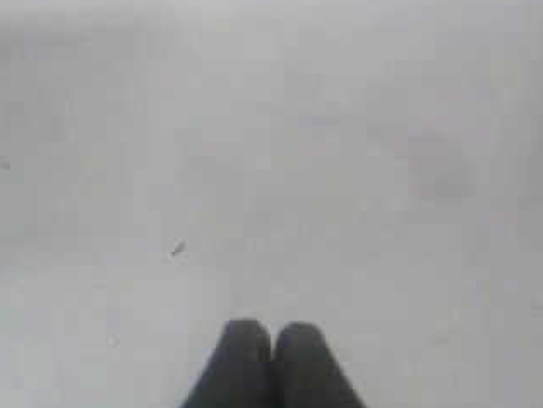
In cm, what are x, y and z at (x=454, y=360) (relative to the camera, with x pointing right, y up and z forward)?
(6.7, -5.7, 31.4)

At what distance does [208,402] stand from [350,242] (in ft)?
0.89

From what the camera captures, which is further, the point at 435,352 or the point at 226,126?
the point at 226,126

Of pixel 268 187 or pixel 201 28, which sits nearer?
pixel 268 187

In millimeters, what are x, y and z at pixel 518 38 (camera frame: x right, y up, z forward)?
(142, 95, 483)

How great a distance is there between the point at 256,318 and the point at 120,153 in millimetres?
124

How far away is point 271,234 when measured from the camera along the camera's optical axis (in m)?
0.36

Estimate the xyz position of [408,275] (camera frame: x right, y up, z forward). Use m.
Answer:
(0.056, -0.029, 0.345)

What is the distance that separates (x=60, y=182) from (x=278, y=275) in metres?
0.12

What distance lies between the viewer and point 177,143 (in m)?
0.41

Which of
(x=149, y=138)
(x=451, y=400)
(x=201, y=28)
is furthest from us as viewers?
(x=201, y=28)

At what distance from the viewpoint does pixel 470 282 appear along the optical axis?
1.124ft

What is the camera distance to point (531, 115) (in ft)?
1.40

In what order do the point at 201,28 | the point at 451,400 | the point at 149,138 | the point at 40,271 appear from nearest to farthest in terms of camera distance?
the point at 451,400
the point at 40,271
the point at 149,138
the point at 201,28

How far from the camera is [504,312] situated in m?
0.33

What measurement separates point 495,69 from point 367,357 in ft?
0.70

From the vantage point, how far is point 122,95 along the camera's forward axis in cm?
44.6

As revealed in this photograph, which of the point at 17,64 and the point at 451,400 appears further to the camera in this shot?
the point at 17,64

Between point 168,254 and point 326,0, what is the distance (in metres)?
0.24

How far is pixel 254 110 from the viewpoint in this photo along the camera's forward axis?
0.43 meters

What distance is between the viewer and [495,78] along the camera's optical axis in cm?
45.3

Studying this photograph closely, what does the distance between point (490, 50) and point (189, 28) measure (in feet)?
0.57

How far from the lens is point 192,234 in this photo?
365 mm
